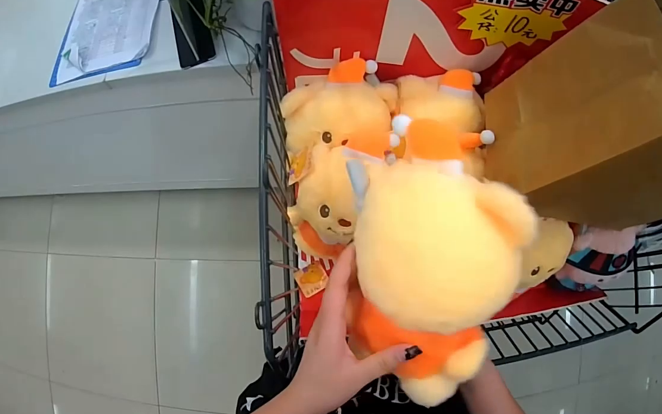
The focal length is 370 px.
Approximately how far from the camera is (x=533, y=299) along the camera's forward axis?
560 millimetres

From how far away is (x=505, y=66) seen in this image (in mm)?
418

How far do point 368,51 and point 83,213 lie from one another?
58.17 inches

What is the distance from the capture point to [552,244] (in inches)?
17.45

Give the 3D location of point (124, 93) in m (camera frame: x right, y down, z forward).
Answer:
(-0.789, -0.445, 1.209)

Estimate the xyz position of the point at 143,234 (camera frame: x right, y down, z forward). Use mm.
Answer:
(-759, 111, 1348)

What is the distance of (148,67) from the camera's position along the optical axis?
0.52m

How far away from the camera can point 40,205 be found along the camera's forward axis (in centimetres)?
138.0

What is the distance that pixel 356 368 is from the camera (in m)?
0.26

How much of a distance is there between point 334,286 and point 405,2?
0.952 feet

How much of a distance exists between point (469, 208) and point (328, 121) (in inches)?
10.95

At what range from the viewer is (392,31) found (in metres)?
0.39

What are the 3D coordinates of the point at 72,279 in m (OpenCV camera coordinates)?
(-1.126, 0.315, 1.297)

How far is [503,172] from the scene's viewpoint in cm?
38.2

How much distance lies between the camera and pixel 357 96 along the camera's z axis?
1.488ft

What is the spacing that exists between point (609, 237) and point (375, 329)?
0.44 meters
